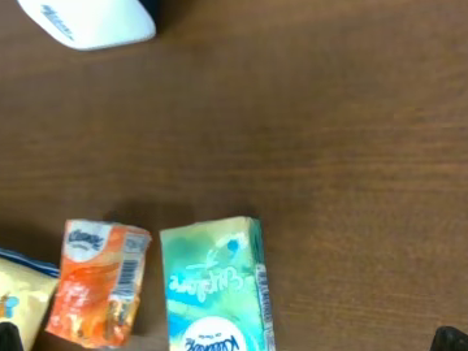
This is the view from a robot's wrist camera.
If the image were cropped to keep only x < width / 2, would the snack bag at (104, 247) be cut out?

No

If the camera pans steadily, which direction, left or right, makes the snack bag at (104, 247) drop out of view soonest?

Right

